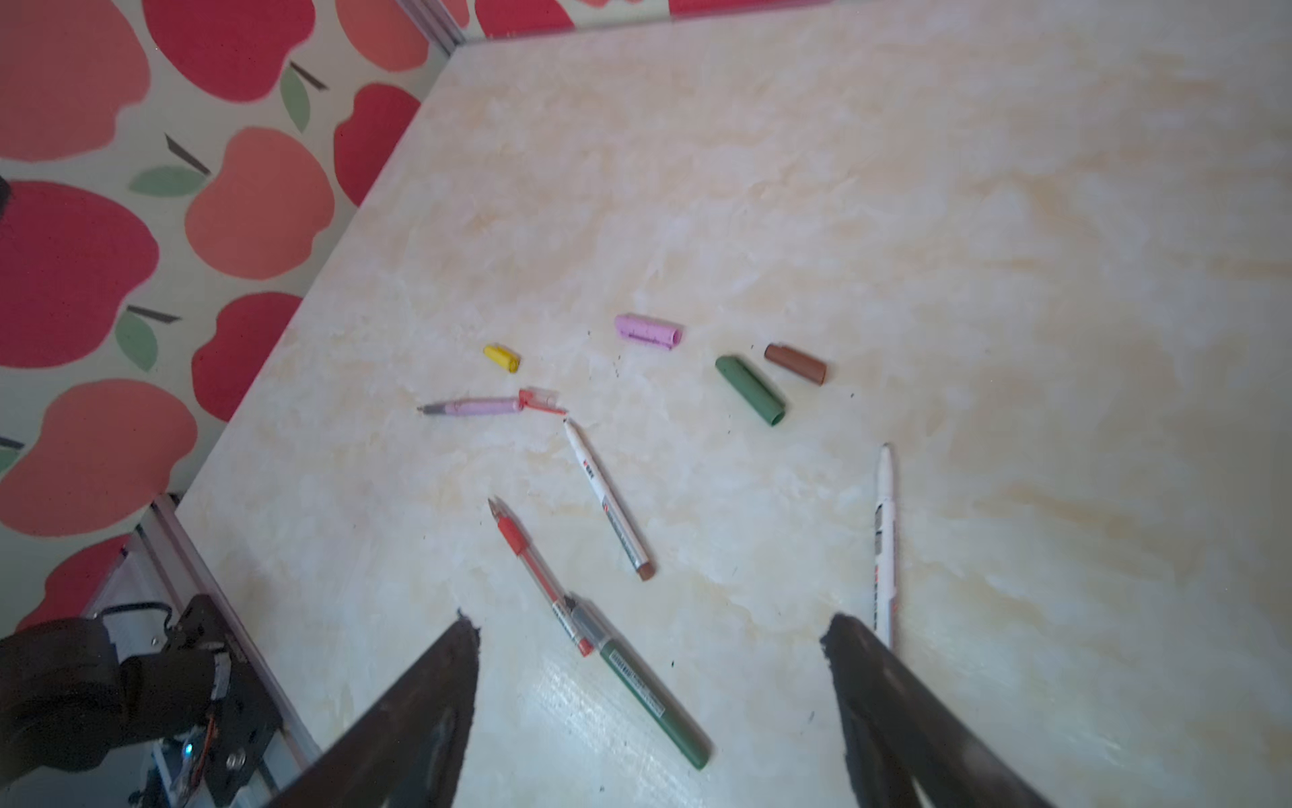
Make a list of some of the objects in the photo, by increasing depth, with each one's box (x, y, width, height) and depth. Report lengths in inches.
1. white marker: [872, 443, 24, 206], 9.2 in
2. green pen: [565, 595, 145, 175], 10.1 in
3. brown pen cap: [764, 344, 63, 41], 11.3 in
4. white marker: [564, 419, 91, 162], 11.6 in
5. green pen cap: [715, 355, 70, 71], 12.2 in
6. red pen: [489, 498, 105, 158], 13.2 in
7. purple pen cap: [615, 314, 67, 36], 13.7 in
8. red pen cap: [519, 388, 48, 27], 15.1 in
9. purple pen: [418, 389, 148, 27], 15.1 in

